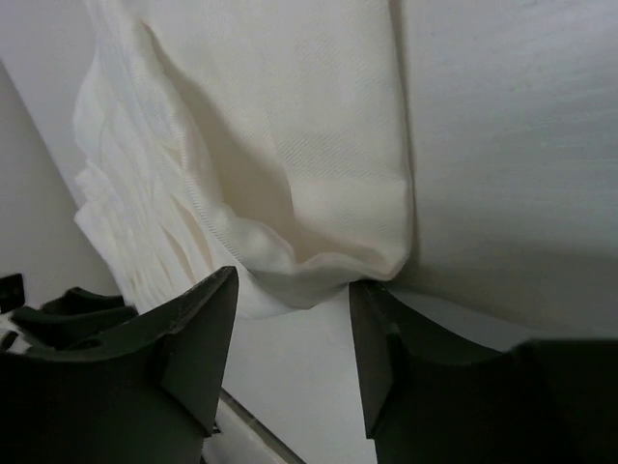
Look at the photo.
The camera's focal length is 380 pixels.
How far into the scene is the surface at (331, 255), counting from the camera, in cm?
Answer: approximately 13.8 centimeters
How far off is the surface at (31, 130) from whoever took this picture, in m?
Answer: approximately 0.711 meters
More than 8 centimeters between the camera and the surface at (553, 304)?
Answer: yes
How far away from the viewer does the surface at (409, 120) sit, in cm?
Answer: approximately 10.4 centimeters
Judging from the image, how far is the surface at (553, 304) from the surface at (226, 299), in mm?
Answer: approximately 104 millimeters
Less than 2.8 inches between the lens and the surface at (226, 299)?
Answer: no
